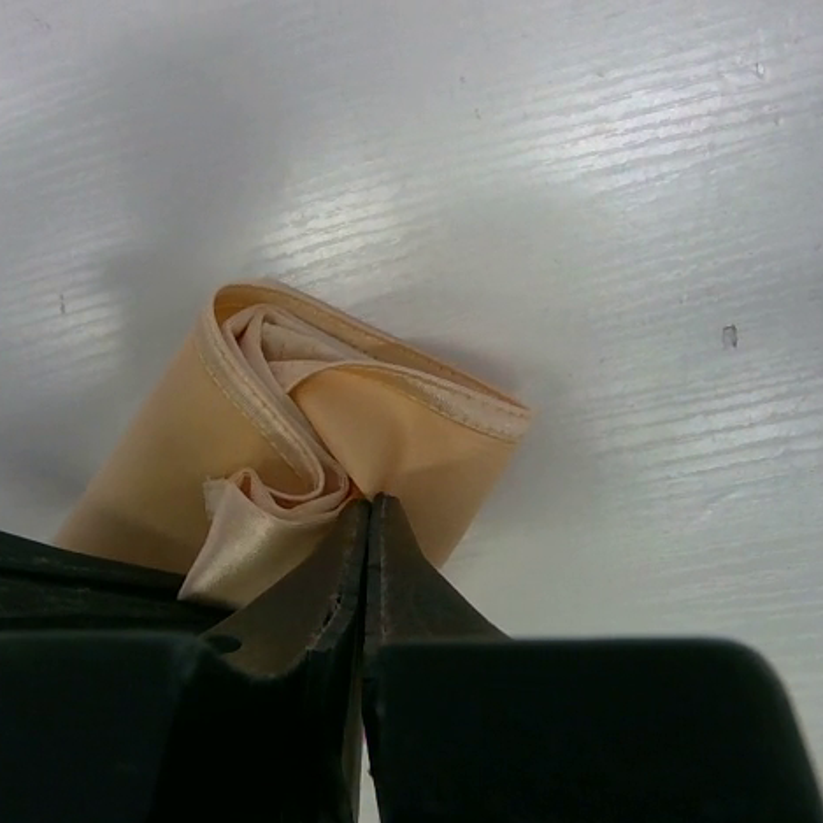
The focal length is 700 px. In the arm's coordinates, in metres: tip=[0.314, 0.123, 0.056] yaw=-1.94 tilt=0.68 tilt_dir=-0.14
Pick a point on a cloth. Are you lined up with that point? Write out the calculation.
Cloth: at (286, 411)
Going straight down, the gripper lands at: (398, 476)
Offset right in the image ≈ -0.018 m
Offset up in the image ≈ 0.022 m
Image right, in the arm's axes = (cos(yaw), sin(yaw)) = (cos(-1.94), sin(-1.94)) = (-0.361, -0.933)
Image up, in the arm's axes = (-sin(yaw), cos(yaw)) = (0.933, -0.361)
Move = offset right · image right + offset up · image up = -0.018 · (-0.361, -0.933) + 0.022 · (0.933, -0.361) = (0.027, 0.009) m
New position = tip + move = (0.314, 0.123) + (0.027, 0.009) = (0.341, 0.132) m
Distance to move = √(0.027² + 0.009²) = 0.028 m
Lined up (within 0.02 m)? 0.028 ≥ 0.02, so no
